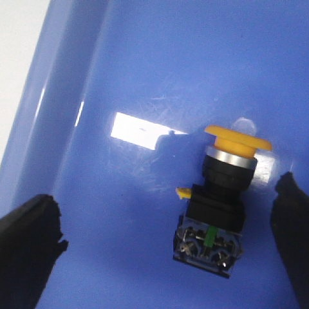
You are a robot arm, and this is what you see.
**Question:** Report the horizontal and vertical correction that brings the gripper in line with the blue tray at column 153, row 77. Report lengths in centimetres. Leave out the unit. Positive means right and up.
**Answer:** -0.6, +4.0

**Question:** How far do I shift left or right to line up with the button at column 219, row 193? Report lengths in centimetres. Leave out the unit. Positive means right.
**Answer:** +3.0

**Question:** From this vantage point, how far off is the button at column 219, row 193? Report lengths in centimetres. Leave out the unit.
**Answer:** 17.0

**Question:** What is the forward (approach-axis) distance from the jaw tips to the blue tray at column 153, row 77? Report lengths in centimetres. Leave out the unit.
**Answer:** 10.3

